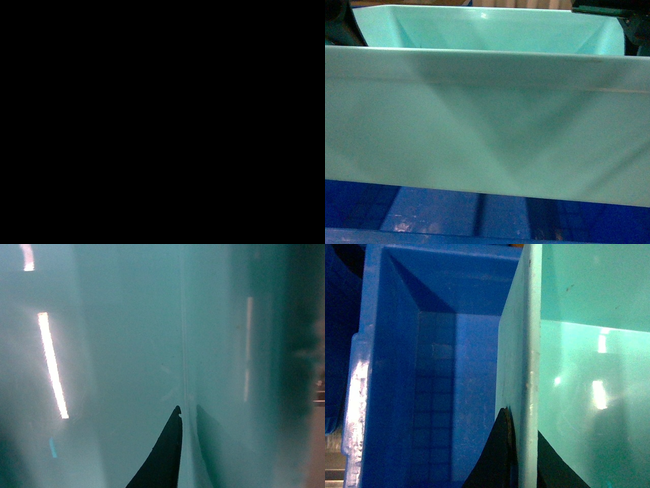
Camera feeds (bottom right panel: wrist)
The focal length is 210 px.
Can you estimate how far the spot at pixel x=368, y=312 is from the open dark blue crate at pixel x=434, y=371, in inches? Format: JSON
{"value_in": 6.9}
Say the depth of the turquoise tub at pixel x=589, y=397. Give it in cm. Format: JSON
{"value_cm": 17.1}
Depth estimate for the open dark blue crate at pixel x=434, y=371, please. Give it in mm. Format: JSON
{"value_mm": 367}
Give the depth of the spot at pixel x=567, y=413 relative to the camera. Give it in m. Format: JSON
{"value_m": 0.167}
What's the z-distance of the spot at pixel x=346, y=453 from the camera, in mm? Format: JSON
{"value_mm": 184}
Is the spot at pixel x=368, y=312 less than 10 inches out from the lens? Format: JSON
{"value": true}
